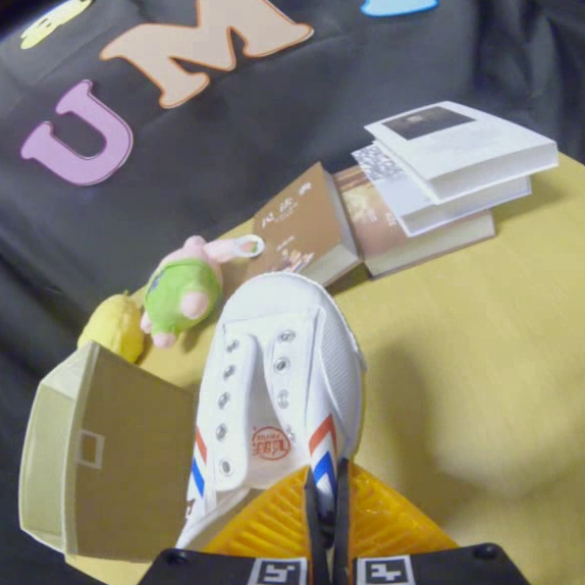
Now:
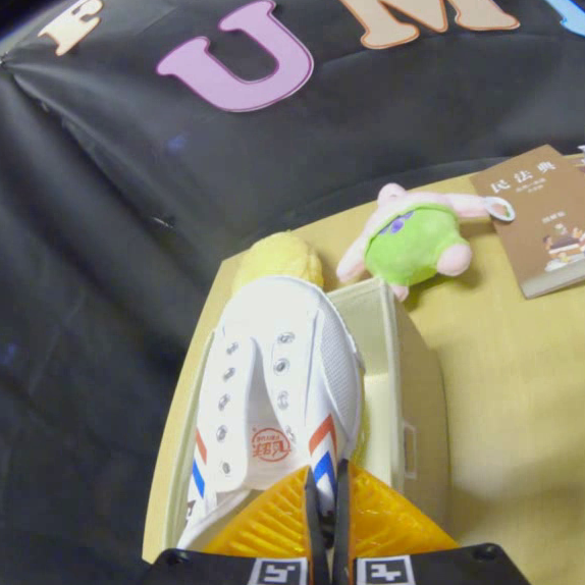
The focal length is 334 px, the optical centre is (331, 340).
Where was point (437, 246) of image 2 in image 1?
[180, 296]
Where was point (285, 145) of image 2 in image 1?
[125, 211]
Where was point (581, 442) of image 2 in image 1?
hidden
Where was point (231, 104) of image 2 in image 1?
[81, 179]
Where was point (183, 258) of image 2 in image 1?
[73, 320]
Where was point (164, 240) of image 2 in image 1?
[53, 304]
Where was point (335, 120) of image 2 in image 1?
[158, 182]
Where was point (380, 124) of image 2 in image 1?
[195, 178]
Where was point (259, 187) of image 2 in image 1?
[114, 249]
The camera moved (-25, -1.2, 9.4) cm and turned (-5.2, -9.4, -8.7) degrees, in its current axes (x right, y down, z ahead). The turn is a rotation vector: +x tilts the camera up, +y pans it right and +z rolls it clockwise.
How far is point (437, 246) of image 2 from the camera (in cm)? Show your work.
In image 1: (180, 296)
Lens distortion: too large to triangulate
Depth ≈ 36.0 cm
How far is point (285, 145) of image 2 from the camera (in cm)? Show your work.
In image 1: (125, 211)
Lens distortion: too large to triangulate
Depth ≈ 64.0 cm
